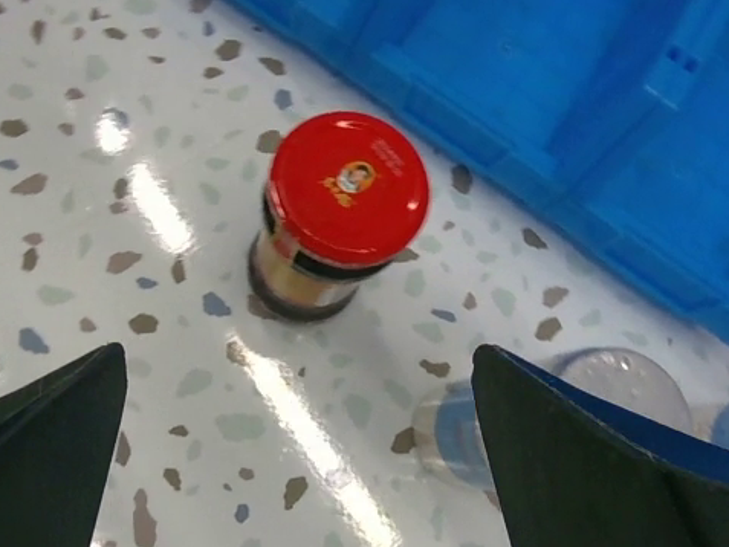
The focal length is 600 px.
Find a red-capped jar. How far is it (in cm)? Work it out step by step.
Location: (344, 205)
Endpoints: (263, 200), (411, 237)
Apparent span = √((411 − 263)² + (237 − 200)²) = 153 px
True span ≈ 6.0 cm
Distance = focal length × true span / apparent span = 600 × 6.0 / 153 = 23.5 cm
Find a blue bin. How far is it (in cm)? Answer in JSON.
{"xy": [589, 57], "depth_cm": 44.1}
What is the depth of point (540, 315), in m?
0.385
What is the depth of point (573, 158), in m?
0.341
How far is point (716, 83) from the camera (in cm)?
45.4
